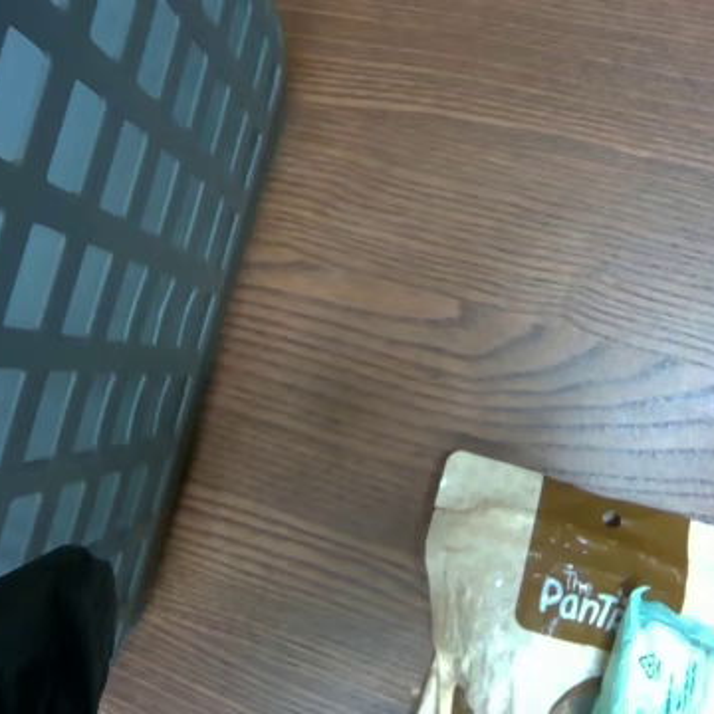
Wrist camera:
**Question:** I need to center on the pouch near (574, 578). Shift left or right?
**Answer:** Right.

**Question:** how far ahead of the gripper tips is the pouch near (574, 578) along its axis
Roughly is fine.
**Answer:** 13 centimeters.

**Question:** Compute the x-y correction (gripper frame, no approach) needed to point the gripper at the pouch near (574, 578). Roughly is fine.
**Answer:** Right by 7 centimeters / down by 13 centimeters.

